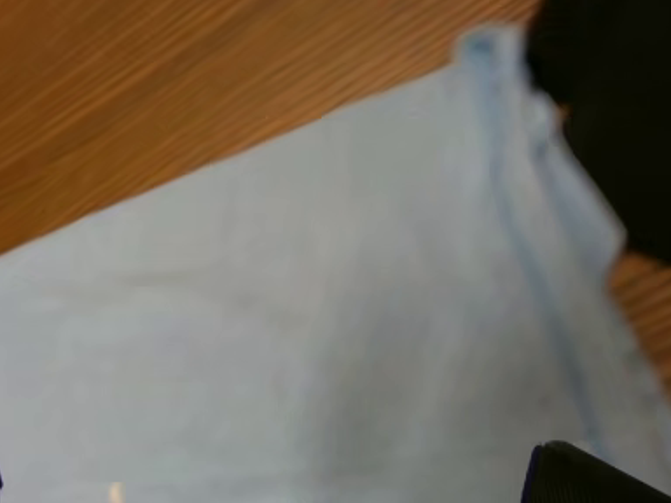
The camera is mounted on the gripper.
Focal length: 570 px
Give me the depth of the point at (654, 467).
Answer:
213 millimeters
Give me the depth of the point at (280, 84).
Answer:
252 millimeters
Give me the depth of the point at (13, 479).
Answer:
280 millimeters
